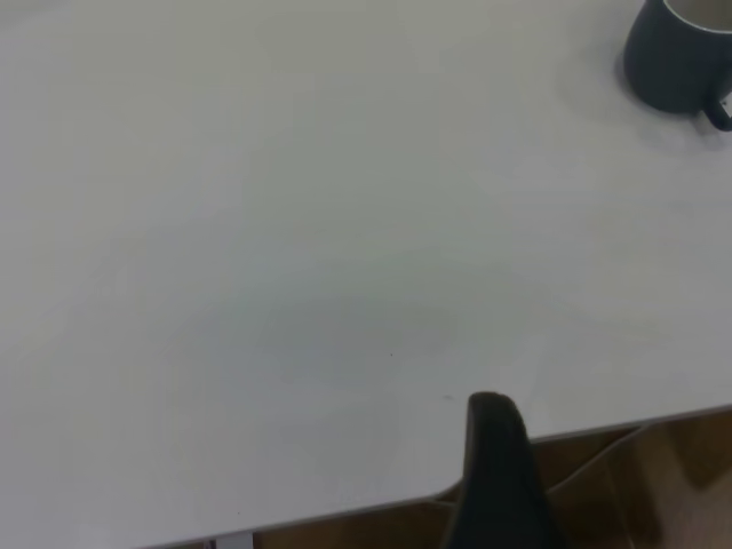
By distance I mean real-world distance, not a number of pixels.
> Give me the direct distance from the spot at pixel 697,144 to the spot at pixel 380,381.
Around 31.8 cm
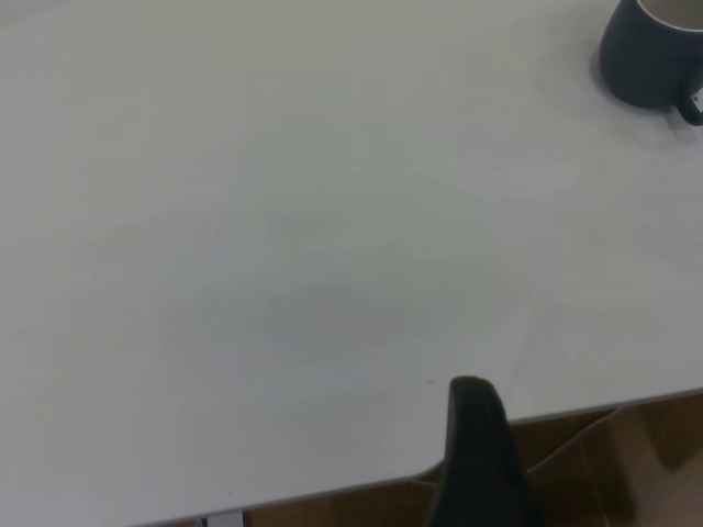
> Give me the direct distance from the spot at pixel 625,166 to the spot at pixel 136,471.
Around 43.3 cm
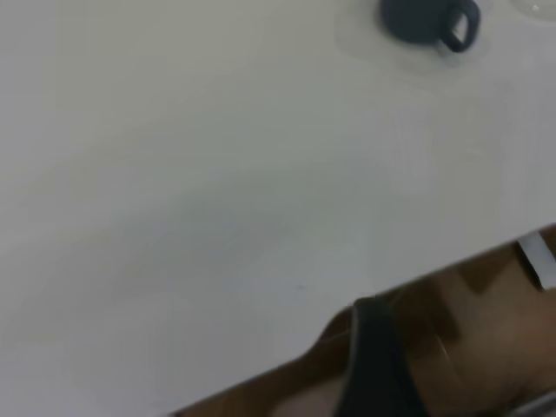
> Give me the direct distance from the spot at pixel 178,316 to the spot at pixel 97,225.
Around 11.8 cm
